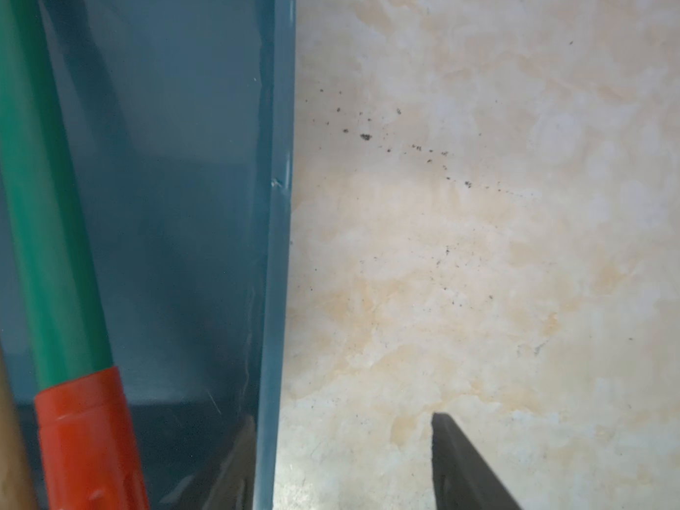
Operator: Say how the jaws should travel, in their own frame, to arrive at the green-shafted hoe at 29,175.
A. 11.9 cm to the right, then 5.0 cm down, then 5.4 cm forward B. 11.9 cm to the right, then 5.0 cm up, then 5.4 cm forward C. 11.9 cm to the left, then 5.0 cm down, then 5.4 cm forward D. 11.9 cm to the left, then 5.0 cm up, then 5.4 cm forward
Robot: D
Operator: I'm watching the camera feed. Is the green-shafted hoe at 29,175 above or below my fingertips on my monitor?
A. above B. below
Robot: A
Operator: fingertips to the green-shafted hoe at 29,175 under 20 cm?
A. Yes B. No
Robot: A
